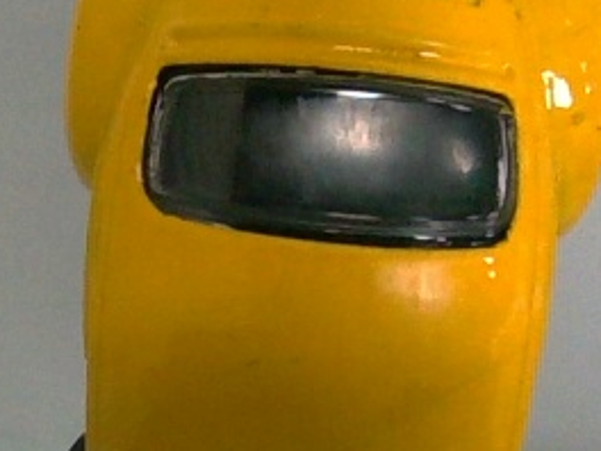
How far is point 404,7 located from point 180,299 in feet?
0.086

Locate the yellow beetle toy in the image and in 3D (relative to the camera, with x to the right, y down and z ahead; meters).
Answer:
[335, 376], at (0.002, 0.011, 0.066)

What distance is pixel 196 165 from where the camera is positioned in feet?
0.216

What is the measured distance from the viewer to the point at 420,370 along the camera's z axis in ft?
0.218

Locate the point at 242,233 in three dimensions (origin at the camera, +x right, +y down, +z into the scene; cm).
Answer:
(-0.4, 0.1, 6.5)

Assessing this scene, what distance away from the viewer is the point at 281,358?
0.216 ft

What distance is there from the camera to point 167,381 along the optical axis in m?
0.067

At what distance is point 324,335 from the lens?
65mm

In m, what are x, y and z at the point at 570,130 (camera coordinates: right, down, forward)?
(0.021, -0.007, 0.075)

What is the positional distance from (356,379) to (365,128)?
0.018 m

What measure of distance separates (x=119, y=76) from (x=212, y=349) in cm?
2.5

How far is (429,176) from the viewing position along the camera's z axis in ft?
0.217

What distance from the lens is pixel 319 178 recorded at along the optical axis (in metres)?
0.065

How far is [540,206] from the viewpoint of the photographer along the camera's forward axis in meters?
0.069
